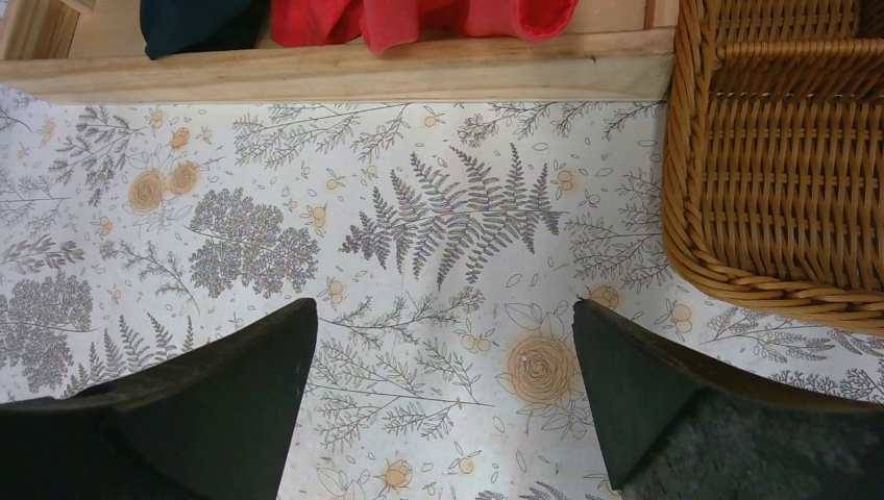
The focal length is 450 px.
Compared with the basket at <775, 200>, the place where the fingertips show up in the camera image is lower.
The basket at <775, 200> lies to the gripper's right.
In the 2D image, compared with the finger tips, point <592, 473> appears lower.
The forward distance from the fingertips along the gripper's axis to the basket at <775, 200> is 102 mm.
